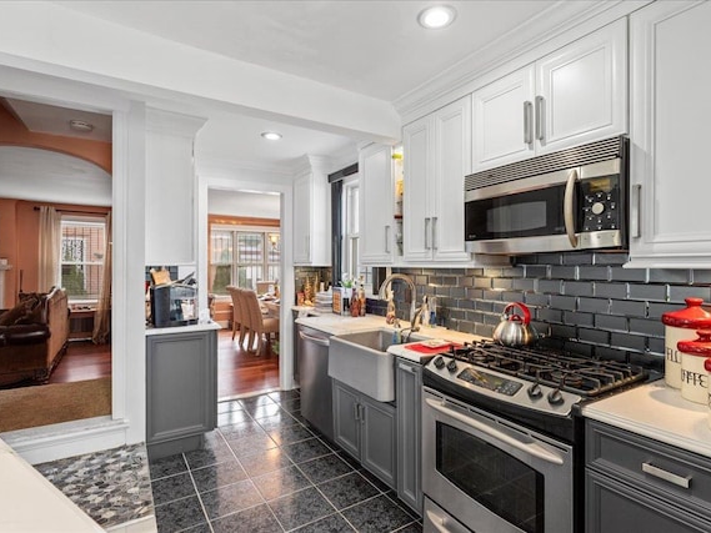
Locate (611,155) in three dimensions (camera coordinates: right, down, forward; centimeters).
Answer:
(99, -43, 154)

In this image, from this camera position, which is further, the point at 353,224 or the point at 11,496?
the point at 353,224

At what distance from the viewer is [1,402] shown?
10.9 feet

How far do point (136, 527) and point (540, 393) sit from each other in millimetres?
2029

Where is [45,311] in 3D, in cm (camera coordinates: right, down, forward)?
(-350, 51, 478)

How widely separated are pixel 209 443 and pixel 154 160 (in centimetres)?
219

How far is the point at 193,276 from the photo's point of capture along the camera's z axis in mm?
3377

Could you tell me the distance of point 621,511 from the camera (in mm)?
1236

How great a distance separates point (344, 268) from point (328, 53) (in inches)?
97.1

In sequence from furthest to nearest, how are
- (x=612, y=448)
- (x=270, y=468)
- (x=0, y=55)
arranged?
1. (x=270, y=468)
2. (x=0, y=55)
3. (x=612, y=448)

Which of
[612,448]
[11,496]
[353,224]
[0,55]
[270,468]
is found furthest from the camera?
[353,224]

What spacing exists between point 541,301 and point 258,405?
2941mm

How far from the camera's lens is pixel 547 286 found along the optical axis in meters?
2.16

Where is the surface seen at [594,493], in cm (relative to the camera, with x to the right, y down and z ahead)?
(78, 75, 131)

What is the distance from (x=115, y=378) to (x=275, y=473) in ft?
4.18

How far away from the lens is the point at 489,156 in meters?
2.15

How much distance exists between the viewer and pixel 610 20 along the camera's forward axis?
5.23ft

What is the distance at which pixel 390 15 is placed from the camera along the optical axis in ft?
5.94

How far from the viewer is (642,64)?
58.5 inches

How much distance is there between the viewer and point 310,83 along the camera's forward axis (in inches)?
97.6

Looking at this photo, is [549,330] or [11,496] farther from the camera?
[549,330]

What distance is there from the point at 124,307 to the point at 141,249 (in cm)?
42

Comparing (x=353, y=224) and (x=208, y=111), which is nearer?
(x=208, y=111)
